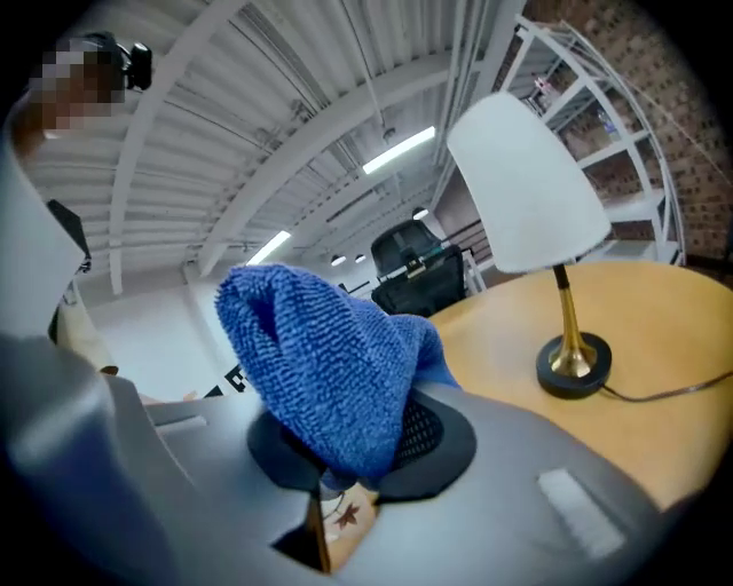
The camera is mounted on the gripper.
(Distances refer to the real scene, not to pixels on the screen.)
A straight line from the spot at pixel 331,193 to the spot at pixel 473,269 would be 2.99 m long.
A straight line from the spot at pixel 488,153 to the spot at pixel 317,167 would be 2.95 m long.
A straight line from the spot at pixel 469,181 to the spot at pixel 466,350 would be 0.38 m long.
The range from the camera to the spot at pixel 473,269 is 1.71 m.
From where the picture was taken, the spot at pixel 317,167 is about 2.34 m away.
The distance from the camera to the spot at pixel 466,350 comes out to 0.39 m.
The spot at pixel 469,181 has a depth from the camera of 0.18 m.
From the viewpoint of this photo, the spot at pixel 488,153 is 0.13 m away.
